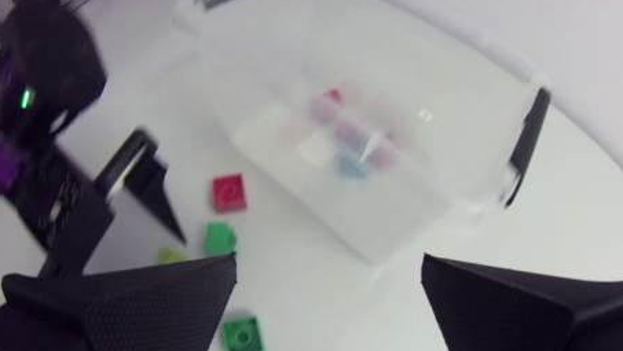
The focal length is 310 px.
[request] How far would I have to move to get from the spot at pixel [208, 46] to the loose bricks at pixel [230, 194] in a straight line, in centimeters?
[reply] 15.2 centimeters
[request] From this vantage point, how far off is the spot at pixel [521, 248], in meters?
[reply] 0.304 meters
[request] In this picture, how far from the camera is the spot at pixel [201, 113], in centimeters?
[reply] 38.5 centimeters
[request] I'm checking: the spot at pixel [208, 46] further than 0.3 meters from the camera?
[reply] no
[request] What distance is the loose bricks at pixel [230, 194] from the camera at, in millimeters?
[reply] 302 millimeters
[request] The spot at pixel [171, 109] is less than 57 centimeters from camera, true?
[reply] yes
